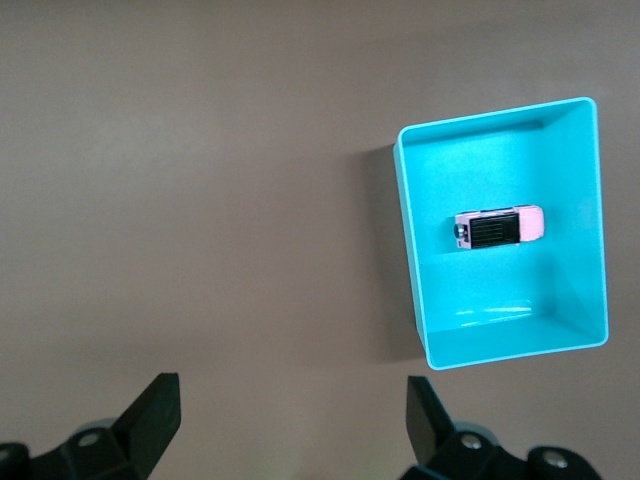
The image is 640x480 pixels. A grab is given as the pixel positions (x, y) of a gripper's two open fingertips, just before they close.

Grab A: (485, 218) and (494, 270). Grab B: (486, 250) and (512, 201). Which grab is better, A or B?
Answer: B

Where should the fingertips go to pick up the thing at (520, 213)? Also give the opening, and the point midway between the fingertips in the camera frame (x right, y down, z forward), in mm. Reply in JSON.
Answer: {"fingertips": [[495, 203], [498, 248]], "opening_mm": 67, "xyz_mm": [257, -22, 568]}

